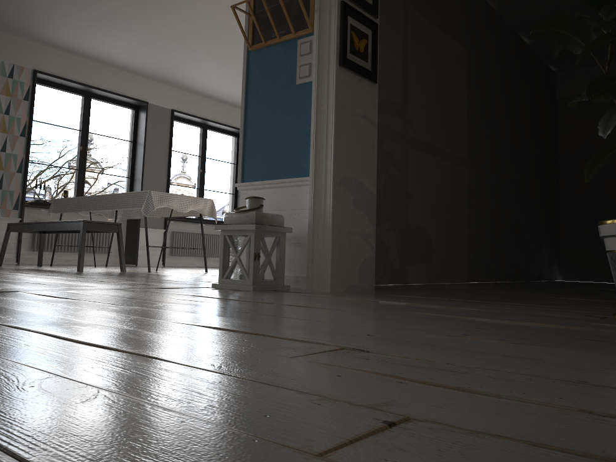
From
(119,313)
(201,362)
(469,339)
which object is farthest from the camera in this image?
(119,313)

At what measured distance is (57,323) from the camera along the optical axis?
1.19 m

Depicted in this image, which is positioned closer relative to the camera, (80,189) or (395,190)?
(395,190)

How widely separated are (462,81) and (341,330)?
14.8 feet

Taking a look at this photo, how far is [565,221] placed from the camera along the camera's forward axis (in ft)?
25.4

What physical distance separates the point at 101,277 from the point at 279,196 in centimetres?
148

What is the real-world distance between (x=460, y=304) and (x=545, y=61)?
6455mm

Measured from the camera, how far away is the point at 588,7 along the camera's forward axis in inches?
231

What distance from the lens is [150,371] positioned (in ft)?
2.42

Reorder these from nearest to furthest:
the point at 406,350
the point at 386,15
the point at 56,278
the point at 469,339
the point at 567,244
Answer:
1. the point at 406,350
2. the point at 469,339
3. the point at 56,278
4. the point at 386,15
5. the point at 567,244

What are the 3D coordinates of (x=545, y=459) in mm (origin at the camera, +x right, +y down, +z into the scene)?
(190, 182, 453)

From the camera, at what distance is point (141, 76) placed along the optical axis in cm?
861

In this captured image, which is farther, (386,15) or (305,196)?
(386,15)

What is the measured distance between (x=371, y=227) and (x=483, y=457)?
263cm

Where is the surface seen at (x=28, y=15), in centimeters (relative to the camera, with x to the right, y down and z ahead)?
(-338, -260, 650)

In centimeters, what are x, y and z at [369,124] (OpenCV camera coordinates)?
(35, -60, 307)

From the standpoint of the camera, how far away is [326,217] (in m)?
2.80

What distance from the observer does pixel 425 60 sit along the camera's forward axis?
4.61 meters

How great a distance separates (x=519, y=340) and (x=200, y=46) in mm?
6968

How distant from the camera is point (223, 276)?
2.82m

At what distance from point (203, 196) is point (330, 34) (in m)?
7.36

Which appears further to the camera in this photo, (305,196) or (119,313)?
(305,196)

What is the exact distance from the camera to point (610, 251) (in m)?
1.58
